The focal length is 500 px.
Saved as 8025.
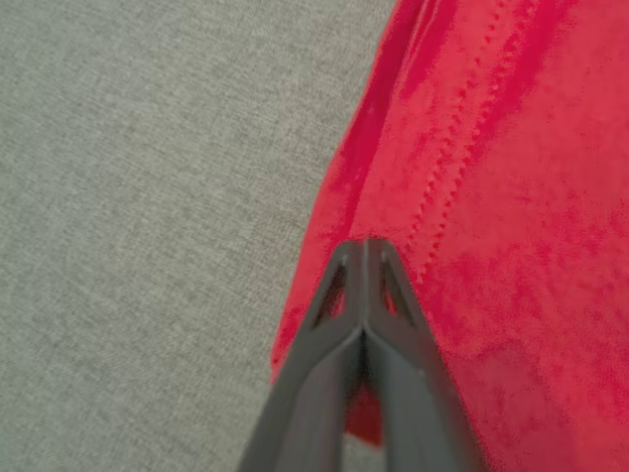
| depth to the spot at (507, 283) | 117 millimeters. |
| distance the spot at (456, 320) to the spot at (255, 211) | 63 millimeters. |
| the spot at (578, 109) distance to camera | 115 millimeters. |
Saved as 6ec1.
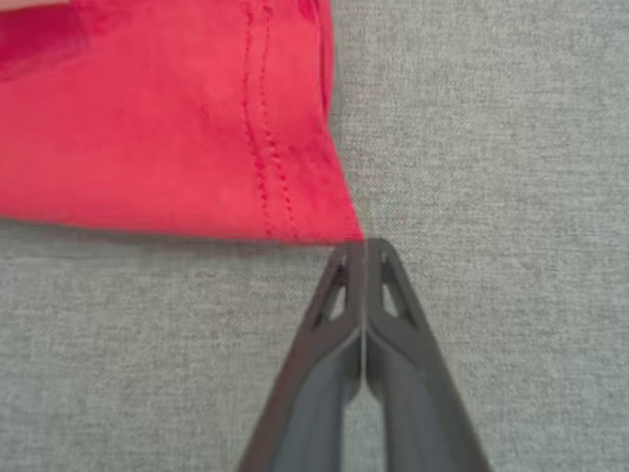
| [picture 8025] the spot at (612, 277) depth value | 113 millimeters. |
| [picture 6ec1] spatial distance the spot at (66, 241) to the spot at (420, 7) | 123 millimeters. |
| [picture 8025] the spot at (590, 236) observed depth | 116 millimeters. |
